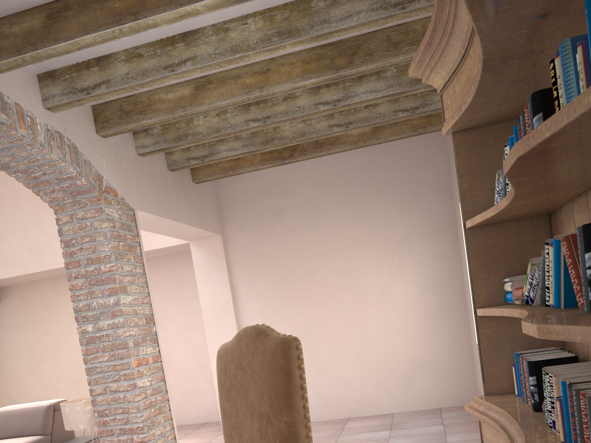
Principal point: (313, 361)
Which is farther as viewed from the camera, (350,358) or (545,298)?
(350,358)

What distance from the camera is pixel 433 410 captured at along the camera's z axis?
18.4 feet

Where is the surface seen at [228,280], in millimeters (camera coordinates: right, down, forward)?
(-956, -913, 5884)

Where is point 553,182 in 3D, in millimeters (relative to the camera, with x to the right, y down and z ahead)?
(498, -370, 1082)

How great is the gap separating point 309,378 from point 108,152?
3.09 meters

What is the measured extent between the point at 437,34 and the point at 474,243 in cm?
61

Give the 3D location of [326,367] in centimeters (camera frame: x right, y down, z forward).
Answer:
(15, 7, 587)

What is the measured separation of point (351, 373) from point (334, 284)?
100cm

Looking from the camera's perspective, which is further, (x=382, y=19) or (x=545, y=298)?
(x=382, y=19)

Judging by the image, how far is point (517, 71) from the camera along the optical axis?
4.11ft

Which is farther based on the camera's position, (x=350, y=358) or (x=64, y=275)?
(x=64, y=275)

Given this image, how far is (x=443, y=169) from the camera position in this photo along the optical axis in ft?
17.6

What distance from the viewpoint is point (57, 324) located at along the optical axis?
7.24 m

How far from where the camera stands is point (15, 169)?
10.8 ft

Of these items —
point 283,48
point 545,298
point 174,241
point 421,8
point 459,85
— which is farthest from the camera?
point 174,241

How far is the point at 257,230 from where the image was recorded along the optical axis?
19.1ft

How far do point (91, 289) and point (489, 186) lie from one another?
3001mm

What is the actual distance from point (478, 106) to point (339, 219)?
14.0 feet

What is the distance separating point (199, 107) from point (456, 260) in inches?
120

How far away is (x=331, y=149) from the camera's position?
493 centimetres

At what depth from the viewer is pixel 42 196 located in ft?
11.8

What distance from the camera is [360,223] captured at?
5599 mm

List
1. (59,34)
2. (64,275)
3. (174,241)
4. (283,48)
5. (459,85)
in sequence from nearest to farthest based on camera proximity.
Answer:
(459,85) < (59,34) < (283,48) < (174,241) < (64,275)
